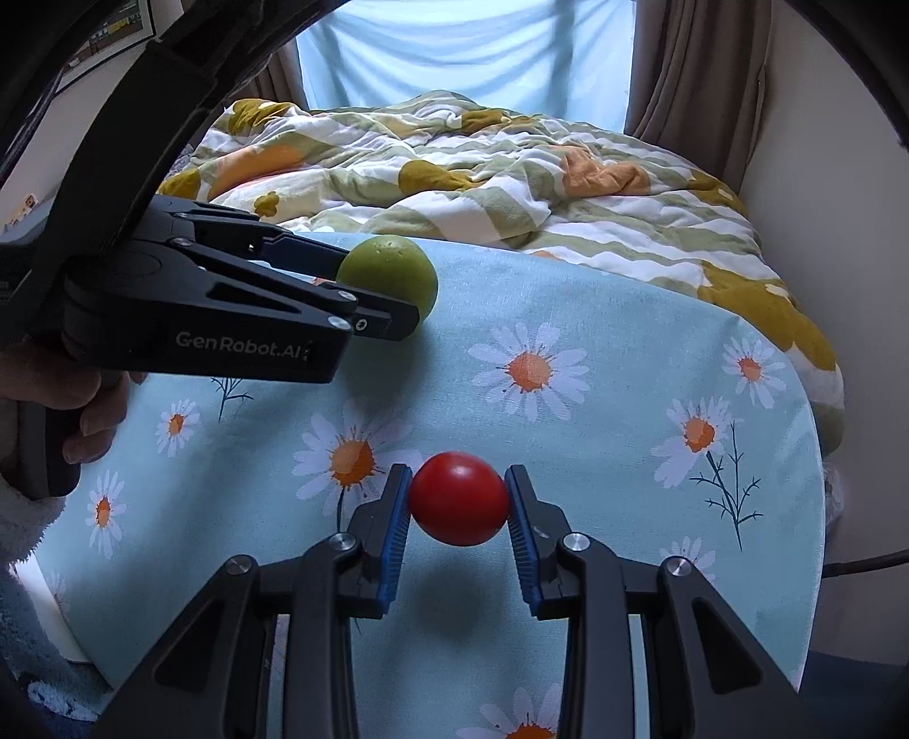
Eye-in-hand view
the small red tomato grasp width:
3.3 centimetres
